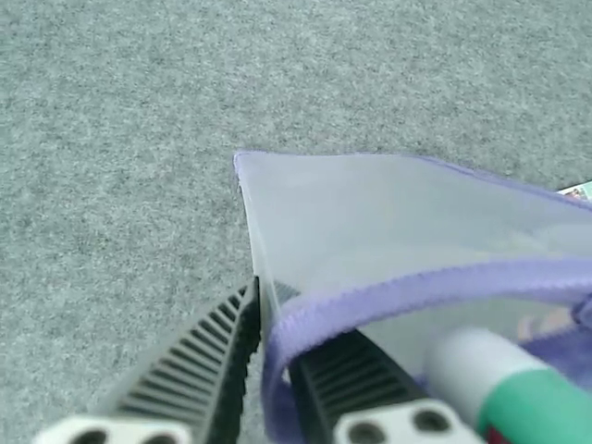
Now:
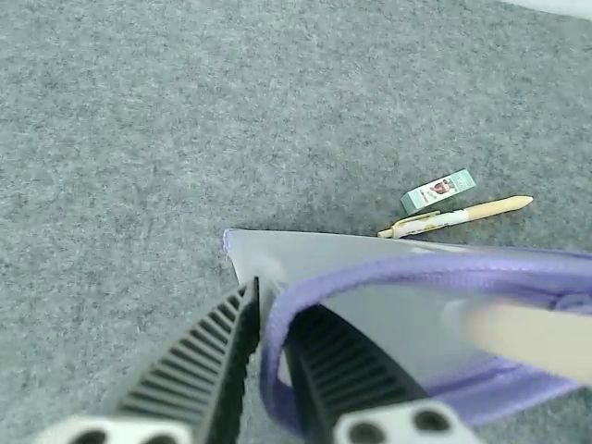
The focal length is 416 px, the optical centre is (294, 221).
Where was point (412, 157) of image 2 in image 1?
[535, 160]
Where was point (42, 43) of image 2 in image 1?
[151, 17]
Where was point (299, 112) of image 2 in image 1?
[410, 101]
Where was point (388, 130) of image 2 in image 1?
[509, 128]
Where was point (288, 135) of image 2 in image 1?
[395, 126]
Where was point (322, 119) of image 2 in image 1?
[434, 111]
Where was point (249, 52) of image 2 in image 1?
[359, 33]
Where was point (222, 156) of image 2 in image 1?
[324, 145]
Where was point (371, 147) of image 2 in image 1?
[488, 145]
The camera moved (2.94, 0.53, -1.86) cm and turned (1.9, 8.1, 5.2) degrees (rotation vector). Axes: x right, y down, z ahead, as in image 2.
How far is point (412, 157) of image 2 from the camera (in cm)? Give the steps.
Match in image 1: (535, 160)
Lens distortion: small
With the camera's turn undone = (535, 160) rotated by (-1.9, -8.1, -5.2) degrees = (456, 160)
Parallax in x = 456 − 412 = 44 px
Pixels from centre = 456 − 294 = 162 px
Depth = (focal length × move right − pixels from centre × move ahead) / parallax = (416 × 2.94 − 162 × (-1.86)) / 44 = (1223.04 − (-301.32)) / 44 = 1524.36 / 44 = 34.6 cm
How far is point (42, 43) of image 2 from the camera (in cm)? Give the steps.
Match in image 1: (151, 17)
Lens distortion: small
With the camera's turn undone = (151, 17) rotated by (-1.9, -8.1, -5.2) degrees = (66, 38)
Parallax in x = 66 − 42 = 24 px
Pixels from centre = 66 − 294 = -228 px
Depth = (focal length × move right − pixels from centre × move ahead) / parallax = (416 × 2.94 − (-228) × (-1.86)) / 24 = (1223.04 − 424.08) / 24 = 798.96 / 24 = 33.3 cm
